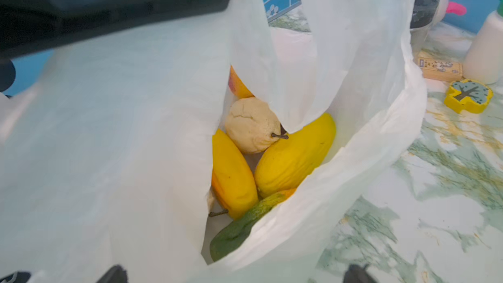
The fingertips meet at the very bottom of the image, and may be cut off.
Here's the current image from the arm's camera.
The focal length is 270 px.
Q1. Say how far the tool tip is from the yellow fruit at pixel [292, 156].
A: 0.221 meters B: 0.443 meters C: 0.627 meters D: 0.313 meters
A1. A

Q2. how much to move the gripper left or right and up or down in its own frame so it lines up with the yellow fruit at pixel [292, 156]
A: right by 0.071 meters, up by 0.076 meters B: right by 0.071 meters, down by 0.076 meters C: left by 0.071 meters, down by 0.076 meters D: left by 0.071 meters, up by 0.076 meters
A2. B

